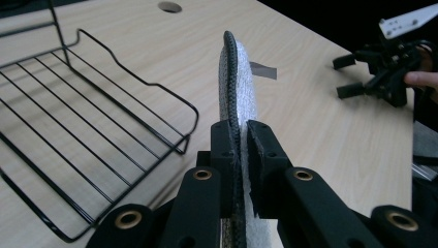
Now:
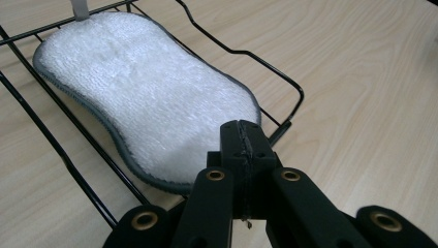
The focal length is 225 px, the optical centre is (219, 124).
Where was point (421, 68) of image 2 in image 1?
[313, 87]
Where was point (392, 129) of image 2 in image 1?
[285, 135]
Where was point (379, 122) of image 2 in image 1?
[275, 130]
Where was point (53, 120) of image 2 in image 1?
out of view
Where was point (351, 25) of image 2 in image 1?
[261, 57]
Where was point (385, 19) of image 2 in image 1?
[288, 51]
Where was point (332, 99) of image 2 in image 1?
hidden
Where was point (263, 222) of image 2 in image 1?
hidden
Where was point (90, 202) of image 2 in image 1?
[25, 210]
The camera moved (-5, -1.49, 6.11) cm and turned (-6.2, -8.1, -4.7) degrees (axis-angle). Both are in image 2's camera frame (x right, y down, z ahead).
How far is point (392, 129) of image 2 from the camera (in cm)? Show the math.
Same point in image 1: (285, 135)
Lens distortion: small
Corrected for the turn = (285, 135) rotated by (6.2, 8.1, 4.7) degrees = (321, 118)
Disparity in x = 321 − 392 = -71 px
Pixels from centre = 321 − 219 = 102 px
Depth = (focal length × move right − pixels from centre × move ahead) / disparity = (225 × (-5) − 102 × 6.11) / (-71) = (-1125 − 623.22) / (-71) = -1748.22 / (-71) = 24.6 cm
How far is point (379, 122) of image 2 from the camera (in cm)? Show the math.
Same point in image 1: (275, 130)
Lens distortion: small
Corrected for the turn = (275, 130) rotated by (6.2, 8.1, 4.7) degrees = (311, 111)
Disparity in x = 311 − 379 = -68 px
Pixels from centre = 311 − 219 = 92 px
Depth = (focal length × move right − pixels from centre × move ahead) / disparity = (225 × (-5) − 92 × 6.11) / (-68) = (-1125 − 562.12) / (-68) = -1687.12 / (-68) = 24.8 cm
